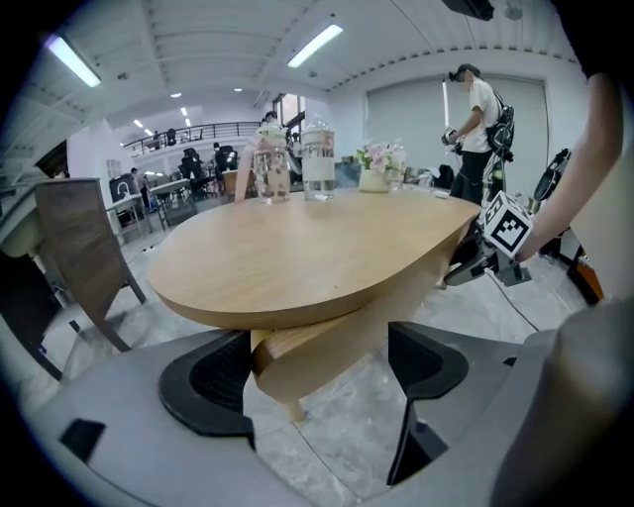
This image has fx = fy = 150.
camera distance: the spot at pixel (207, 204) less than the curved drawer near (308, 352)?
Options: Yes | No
No
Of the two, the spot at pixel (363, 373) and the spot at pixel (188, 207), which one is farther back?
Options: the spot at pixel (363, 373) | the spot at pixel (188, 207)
the spot at pixel (188, 207)
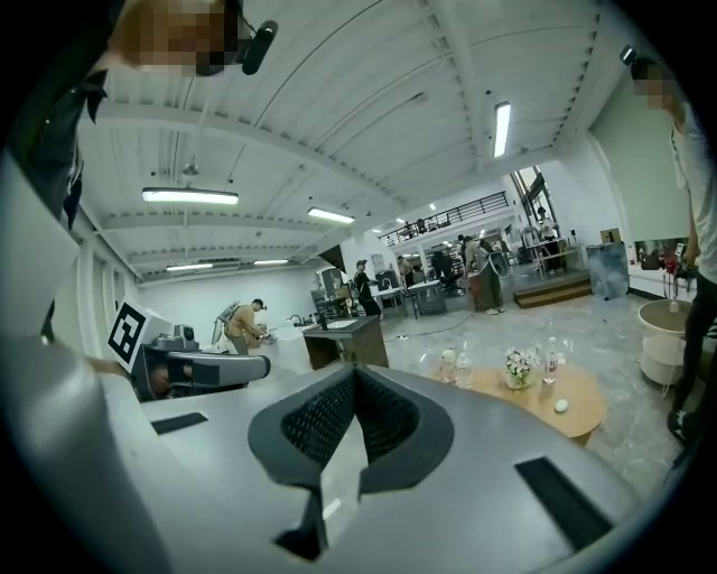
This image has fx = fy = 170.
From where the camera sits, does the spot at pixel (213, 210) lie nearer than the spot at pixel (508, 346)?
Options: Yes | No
No
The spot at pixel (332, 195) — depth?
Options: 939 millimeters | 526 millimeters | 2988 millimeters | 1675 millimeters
2988 millimeters
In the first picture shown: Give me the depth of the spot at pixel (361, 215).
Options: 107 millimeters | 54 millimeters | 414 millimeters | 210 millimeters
210 millimeters
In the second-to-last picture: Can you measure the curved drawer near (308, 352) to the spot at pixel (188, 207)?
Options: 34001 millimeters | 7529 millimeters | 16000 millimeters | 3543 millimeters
3543 millimeters
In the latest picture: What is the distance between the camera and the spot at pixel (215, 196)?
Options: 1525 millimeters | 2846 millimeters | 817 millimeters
1525 millimeters
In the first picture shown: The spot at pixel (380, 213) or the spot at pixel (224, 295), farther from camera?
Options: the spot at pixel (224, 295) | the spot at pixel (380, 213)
the spot at pixel (380, 213)
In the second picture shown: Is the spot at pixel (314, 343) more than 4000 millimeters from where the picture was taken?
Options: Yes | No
No
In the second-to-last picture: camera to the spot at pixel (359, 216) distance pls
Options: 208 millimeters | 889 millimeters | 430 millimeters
208 millimeters
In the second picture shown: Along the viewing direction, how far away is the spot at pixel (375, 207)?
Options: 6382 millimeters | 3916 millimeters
3916 millimeters
